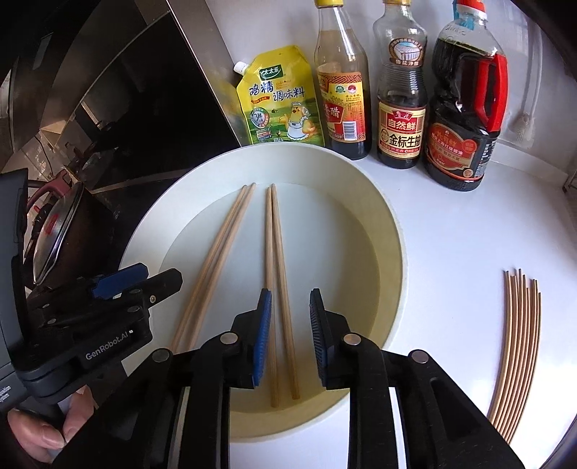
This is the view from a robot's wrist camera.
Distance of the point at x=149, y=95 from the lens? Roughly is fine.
Somewhere near 0.25 meters.
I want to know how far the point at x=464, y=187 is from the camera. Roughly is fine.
That's 0.22 meters.
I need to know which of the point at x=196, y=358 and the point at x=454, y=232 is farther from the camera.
Probably the point at x=454, y=232.
